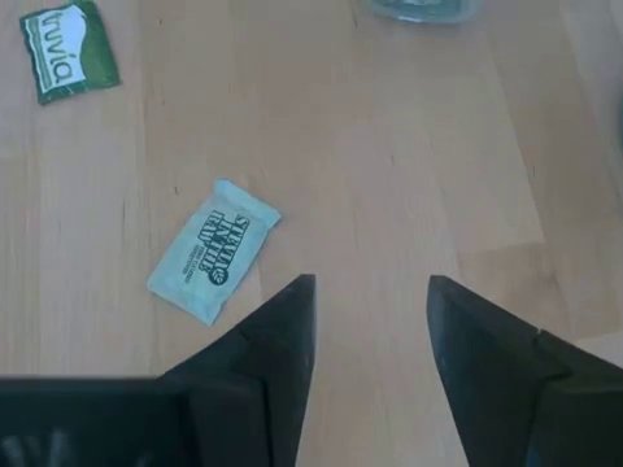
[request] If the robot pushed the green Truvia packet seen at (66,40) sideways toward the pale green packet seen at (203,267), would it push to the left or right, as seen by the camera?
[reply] Right.
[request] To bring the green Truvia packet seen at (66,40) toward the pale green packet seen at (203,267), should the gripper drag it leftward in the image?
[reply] No.
